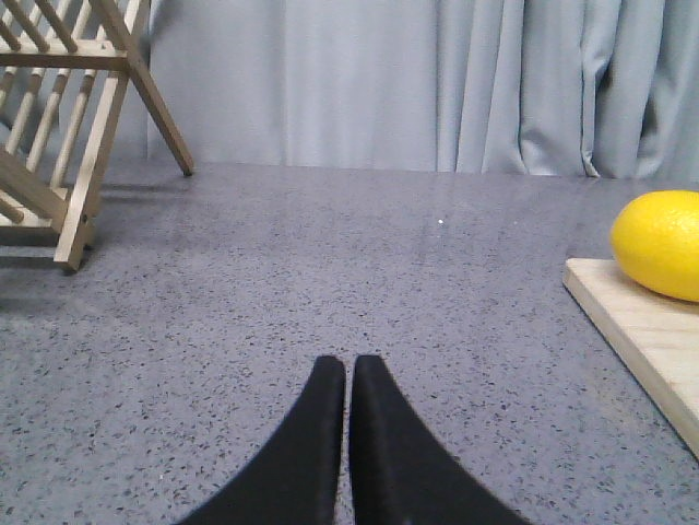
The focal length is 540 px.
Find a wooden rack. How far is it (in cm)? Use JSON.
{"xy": [101, 130], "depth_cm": 42.2}
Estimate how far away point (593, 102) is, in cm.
64.9
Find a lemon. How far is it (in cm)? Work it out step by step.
Location: (658, 244)
Endpoints: (654, 191), (654, 291)
Span in the image = 291 - 191 = 100 px
Real span: about 6.1 cm
Depth = focal length * real span / span in the image = 540 * 6.1 / 100 = 32.9 cm
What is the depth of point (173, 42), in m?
0.650
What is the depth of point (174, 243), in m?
0.445
